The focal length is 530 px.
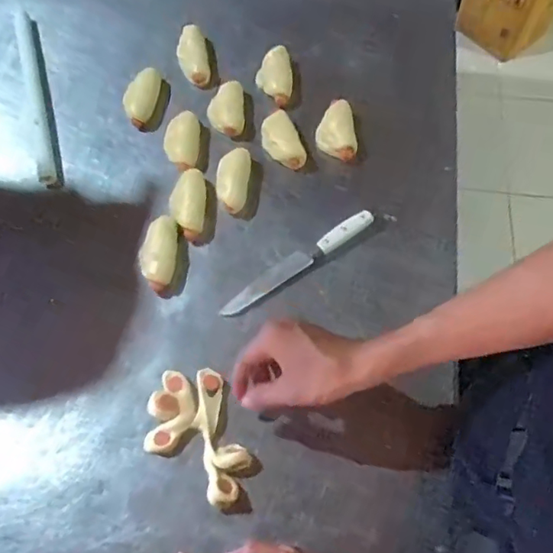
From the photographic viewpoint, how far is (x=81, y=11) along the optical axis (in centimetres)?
79.2

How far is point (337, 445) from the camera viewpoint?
545 mm

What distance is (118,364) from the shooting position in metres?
0.588

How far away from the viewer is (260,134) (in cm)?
71.2

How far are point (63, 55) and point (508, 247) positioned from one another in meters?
1.398

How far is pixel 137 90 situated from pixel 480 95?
1.616 meters

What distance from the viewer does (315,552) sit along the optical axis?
49.6cm

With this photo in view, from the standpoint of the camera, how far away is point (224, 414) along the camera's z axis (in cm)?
55.3

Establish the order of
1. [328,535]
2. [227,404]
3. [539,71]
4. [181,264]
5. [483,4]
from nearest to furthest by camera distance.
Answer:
[328,535] < [227,404] < [181,264] < [483,4] < [539,71]

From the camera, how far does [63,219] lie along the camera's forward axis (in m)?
0.668

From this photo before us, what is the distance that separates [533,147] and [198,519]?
2037 millimetres

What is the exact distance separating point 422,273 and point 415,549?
293 millimetres

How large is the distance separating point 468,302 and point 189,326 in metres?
0.312

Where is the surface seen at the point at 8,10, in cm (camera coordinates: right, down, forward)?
(-39.5, -39.2, 78.4)

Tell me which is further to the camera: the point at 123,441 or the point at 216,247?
the point at 216,247

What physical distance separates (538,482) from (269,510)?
258mm

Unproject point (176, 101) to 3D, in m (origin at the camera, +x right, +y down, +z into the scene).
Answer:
(-0.138, -0.242, 0.740)

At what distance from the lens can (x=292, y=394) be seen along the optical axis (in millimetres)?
474

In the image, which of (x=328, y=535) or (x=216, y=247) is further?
(x=216, y=247)

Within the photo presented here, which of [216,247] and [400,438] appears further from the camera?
[216,247]

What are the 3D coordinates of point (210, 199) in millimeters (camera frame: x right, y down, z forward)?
(-81, -94, 652)

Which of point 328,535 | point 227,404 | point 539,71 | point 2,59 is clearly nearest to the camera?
point 328,535

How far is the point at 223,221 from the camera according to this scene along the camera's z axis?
2.123ft
